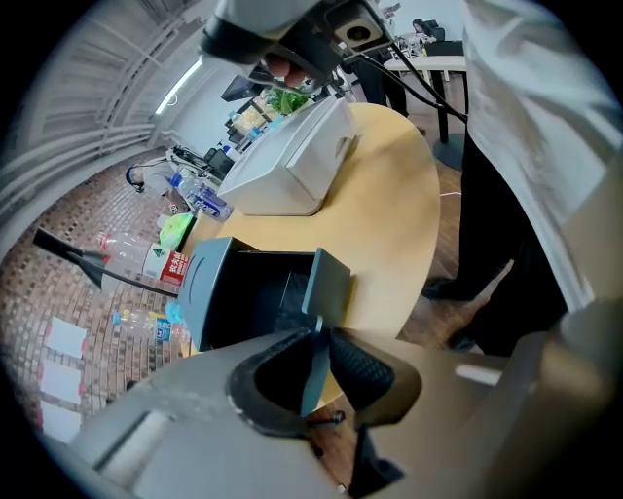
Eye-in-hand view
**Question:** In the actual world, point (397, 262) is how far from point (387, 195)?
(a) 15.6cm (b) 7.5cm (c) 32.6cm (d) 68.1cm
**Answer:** b

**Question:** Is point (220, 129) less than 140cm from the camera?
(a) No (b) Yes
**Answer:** a

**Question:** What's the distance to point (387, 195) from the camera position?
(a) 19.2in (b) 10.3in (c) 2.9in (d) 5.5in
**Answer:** d

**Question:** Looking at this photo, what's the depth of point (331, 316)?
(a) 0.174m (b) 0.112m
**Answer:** b

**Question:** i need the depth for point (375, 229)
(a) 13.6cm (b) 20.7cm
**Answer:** a

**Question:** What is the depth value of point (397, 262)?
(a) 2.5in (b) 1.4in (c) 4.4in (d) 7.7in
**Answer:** c

